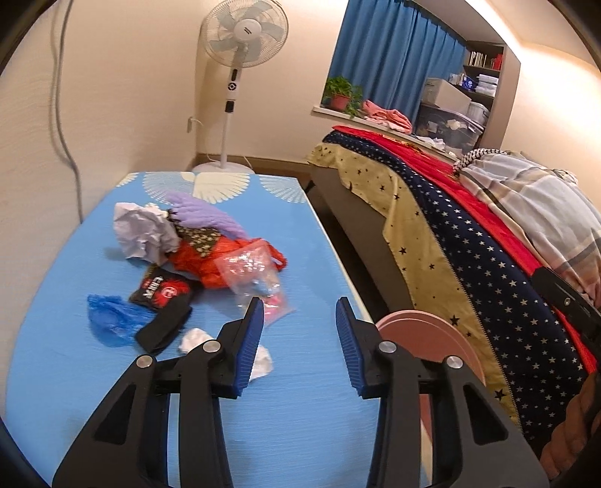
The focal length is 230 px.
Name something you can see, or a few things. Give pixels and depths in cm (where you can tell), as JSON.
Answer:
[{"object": "clear plastic bag", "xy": [259, 285]}, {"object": "purple glove", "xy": [205, 216], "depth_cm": 24.8}, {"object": "standing fan", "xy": [232, 87], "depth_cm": 98.6}, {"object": "black snack wrapper", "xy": [162, 293], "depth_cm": 23.7}, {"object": "orange bag", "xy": [210, 267], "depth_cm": 23.8}, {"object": "blue table", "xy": [293, 413], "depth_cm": 17.2}]

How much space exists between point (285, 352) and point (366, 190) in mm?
603

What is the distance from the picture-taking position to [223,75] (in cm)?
108.0

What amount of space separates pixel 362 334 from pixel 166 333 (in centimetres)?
19.1

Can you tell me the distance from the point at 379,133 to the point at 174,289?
175.8cm

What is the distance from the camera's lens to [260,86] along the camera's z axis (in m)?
1.181

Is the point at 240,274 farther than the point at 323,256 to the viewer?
No

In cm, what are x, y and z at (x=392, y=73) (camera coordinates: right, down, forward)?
(92.2, -174.6, 172.2)

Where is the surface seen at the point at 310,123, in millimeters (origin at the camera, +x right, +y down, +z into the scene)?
(59, -833, 1426)

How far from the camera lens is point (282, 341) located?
0.777 ft

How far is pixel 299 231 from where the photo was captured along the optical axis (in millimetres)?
404

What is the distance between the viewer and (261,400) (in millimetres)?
176

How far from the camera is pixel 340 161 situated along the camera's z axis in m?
0.855

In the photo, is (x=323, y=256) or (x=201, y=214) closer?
(x=201, y=214)

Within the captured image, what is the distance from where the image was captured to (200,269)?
0.244 m

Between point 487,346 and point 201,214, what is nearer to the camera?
point 201,214

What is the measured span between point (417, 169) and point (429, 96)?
6.875 ft

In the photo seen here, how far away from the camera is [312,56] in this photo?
1.113 meters
